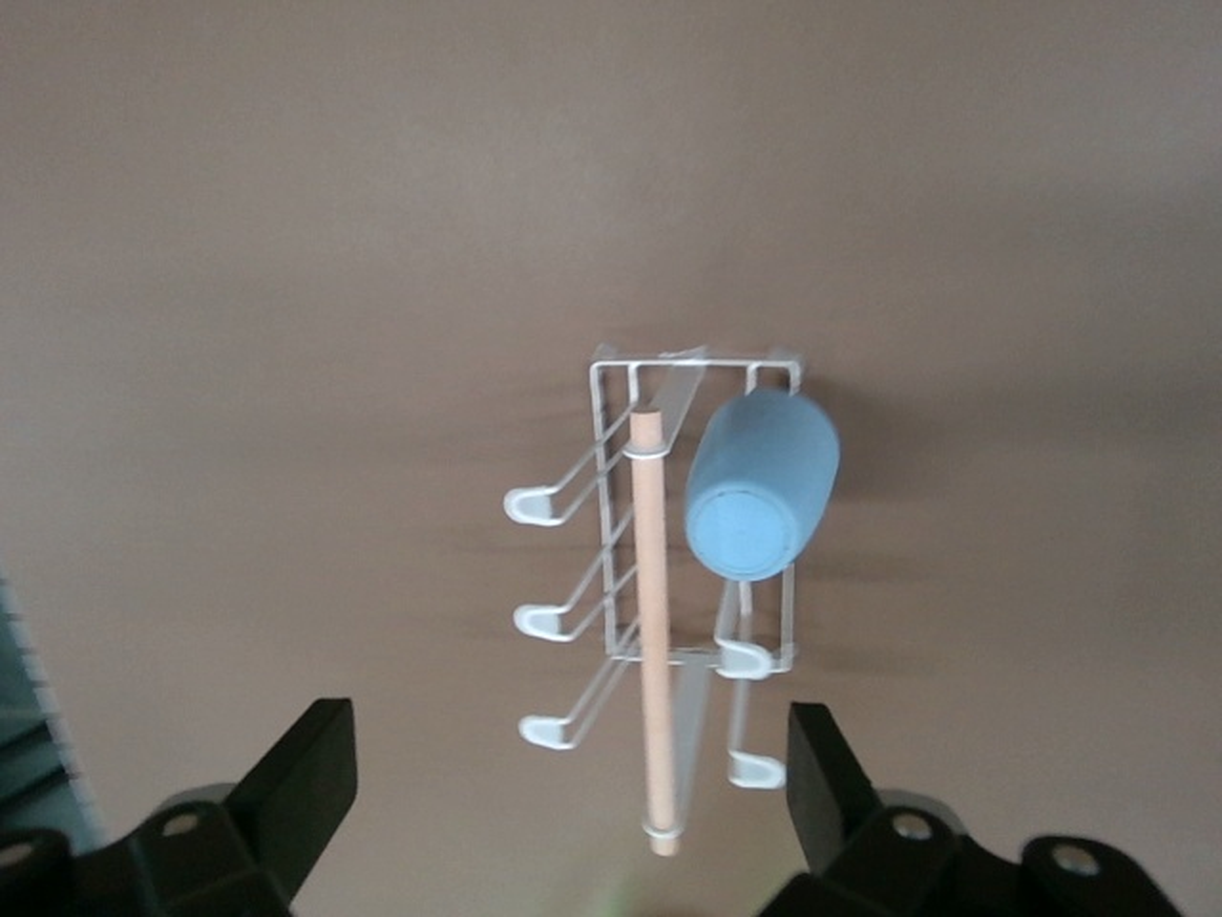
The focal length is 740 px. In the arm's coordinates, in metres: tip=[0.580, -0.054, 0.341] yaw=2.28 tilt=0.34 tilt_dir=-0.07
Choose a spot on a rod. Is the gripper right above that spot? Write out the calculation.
Rod: at (650, 612)
Spot straight below the gripper: (703, 451)
Offset right in the picture: about -0.018 m
Offset up in the picture: about -0.065 m
Picture right, in the arm's axes = (cos(yaw), sin(yaw)) = (cos(2.28), sin(2.28)) = (-0.651, 0.759)
Picture up, in the arm's axes = (-sin(yaw), cos(yaw)) = (-0.759, -0.651)
Move = offset right * picture right + offset up * picture up = -0.018 * (-0.651, 0.759) + (-0.065) * (-0.759, -0.651) = (0.061, 0.029) m
New position = tip + move = (0.580, -0.054) + (0.061, 0.029) = (0.641, -0.025) m
Length of the move = sqrt(0.061^2 + 0.029^2) = 0.068 m
Lined up (within 0.02 m)? 0.068 >= 0.02, so no
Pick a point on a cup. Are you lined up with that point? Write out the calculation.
Cup: at (762, 490)
Spot straight below the gripper: (703, 451)
Offset right in the picture: about 0.031 m
Offset up in the picture: about -0.005 m
Picture right, in the arm's axes = (cos(yaw), sin(yaw)) = (cos(2.28), sin(2.28)) = (-0.651, 0.759)
Picture up, in the arm's axes = (-sin(yaw), cos(yaw)) = (-0.759, -0.651)
Move = offset right * picture right + offset up * picture up = 0.031 * (-0.651, 0.759) + (-0.005) * (-0.759, -0.651) = (-0.016, 0.027) m
New position = tip + move = (0.580, -0.054) + (-0.016, 0.027) = (0.564, -0.027) m
Length of the move = sqrt((-0.016)^2 + 0.027^2) = 0.031 m
Lined up (within 0.02 m)? 0.031 >= 0.02, so no
